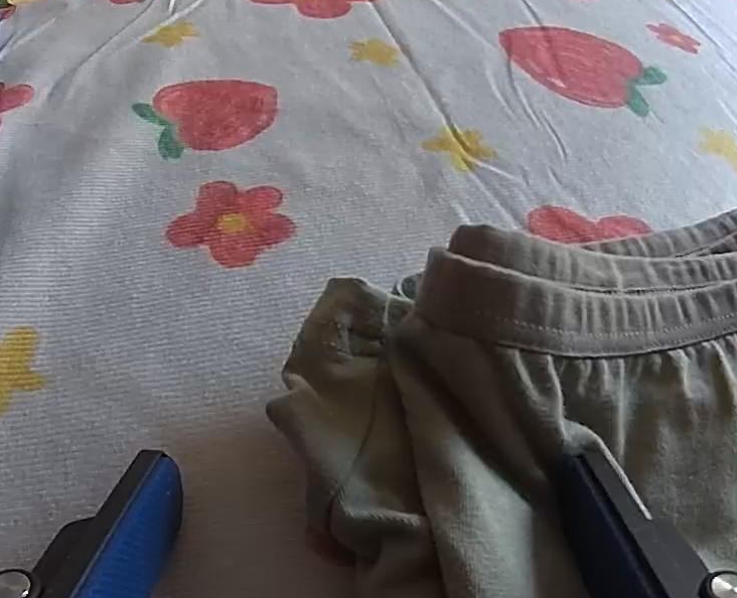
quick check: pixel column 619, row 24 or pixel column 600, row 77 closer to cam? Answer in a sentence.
Between pixel column 619, row 24 and pixel column 600, row 77, the lens is nearest to pixel column 600, row 77.
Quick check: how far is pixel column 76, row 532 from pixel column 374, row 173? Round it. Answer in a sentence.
From pixel column 76, row 532 to pixel column 374, row 173 it is 0.15 m.
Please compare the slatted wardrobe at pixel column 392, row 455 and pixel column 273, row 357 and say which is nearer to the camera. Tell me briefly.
I can't see the slatted wardrobe here.
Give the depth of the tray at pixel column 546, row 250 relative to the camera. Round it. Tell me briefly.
I can't see the tray here.
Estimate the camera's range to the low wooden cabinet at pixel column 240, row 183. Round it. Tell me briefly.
I don't see a low wooden cabinet.
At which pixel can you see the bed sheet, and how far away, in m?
column 286, row 77, 0.24 m
